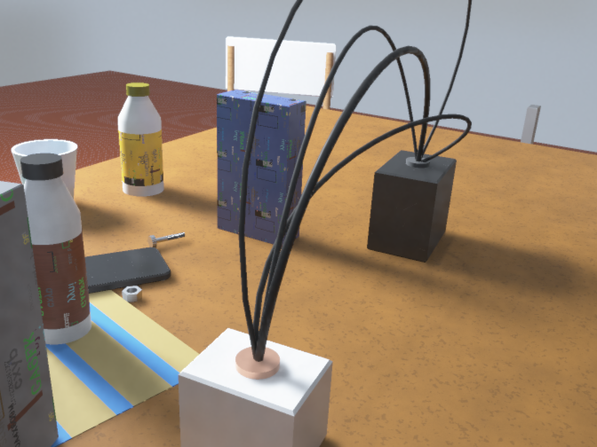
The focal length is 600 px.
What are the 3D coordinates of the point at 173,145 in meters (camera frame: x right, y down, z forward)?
(-0.223, -0.141, 1.076)

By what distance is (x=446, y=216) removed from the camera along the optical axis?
75.0cm

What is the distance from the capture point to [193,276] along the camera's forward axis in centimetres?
63.0

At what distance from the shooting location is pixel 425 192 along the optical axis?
655mm

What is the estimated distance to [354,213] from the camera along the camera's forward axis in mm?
815

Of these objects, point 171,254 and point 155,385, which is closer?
point 155,385

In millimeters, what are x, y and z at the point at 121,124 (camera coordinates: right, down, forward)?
(-237, -132, 803)

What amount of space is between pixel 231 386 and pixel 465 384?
0.699 ft

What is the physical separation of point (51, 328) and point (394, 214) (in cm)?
37.5

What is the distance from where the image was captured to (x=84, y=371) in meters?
0.47

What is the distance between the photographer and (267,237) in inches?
27.97

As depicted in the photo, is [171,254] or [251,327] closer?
[251,327]

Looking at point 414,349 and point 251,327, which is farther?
point 414,349

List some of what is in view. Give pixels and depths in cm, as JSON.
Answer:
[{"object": "bottle", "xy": [140, 143], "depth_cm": 80.6}, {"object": "box", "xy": [265, 160], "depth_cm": 67.7}, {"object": "bolt", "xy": [156, 240], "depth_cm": 68.6}]

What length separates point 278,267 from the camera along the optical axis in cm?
36.5

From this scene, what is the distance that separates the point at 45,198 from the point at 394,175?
0.36m

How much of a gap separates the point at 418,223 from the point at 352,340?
191 millimetres

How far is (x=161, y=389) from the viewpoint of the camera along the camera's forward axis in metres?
0.46
